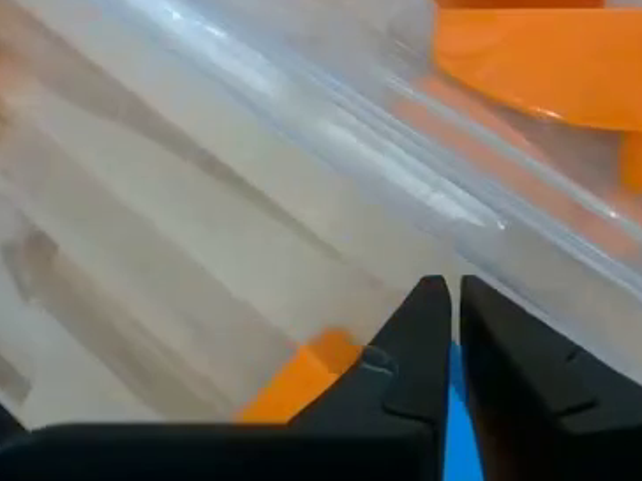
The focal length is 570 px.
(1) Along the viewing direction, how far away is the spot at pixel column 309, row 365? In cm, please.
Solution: 23.0 centimetres.
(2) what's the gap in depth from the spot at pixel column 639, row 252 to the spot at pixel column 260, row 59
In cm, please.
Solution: 6.0 centimetres.
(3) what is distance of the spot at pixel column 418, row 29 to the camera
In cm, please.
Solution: 22.7 centimetres.
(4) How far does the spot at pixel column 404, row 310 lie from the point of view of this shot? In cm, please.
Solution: 8.8 centimetres.
